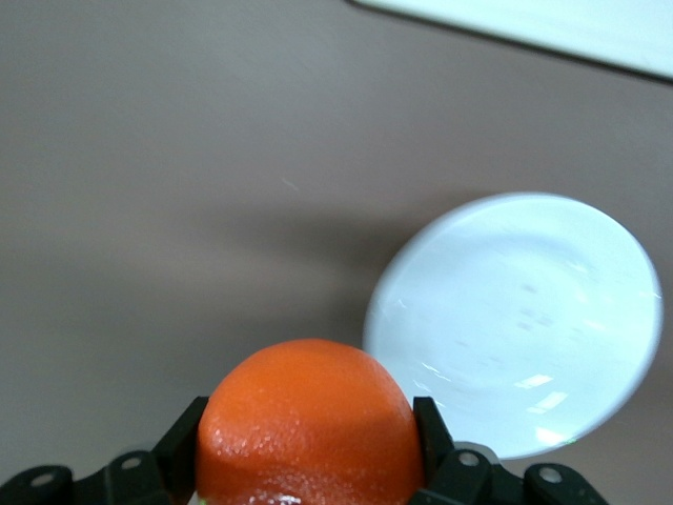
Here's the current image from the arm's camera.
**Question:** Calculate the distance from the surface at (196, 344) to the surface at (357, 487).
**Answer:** 0.264 metres.

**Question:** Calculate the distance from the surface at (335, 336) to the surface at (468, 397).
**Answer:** 0.126 metres.

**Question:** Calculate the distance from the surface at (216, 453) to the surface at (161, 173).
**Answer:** 0.238 metres.

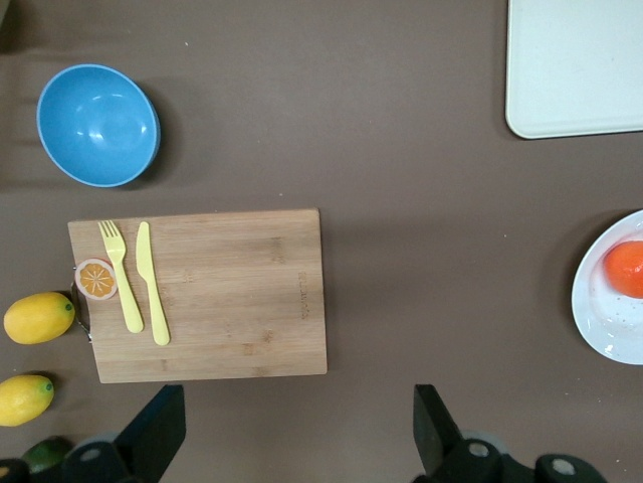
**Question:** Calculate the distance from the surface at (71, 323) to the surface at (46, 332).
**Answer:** 0.051 metres.

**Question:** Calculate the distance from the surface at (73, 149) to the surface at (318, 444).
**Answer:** 0.532 metres.

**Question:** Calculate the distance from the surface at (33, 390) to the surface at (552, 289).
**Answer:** 0.735 metres.

